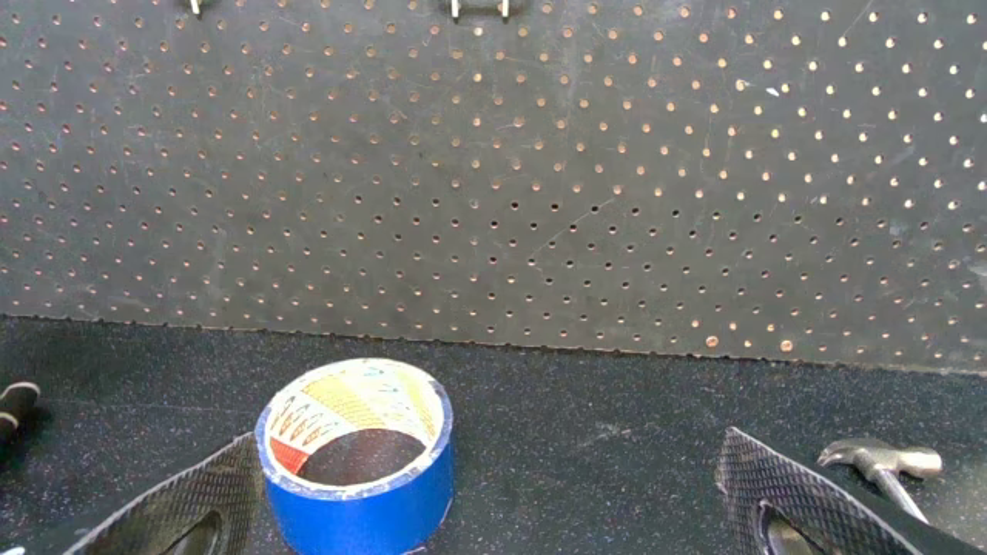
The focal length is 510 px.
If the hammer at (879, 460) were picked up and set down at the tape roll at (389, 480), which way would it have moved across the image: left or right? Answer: left
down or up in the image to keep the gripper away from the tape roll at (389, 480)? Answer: up
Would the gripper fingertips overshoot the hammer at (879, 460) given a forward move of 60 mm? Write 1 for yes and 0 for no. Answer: 0
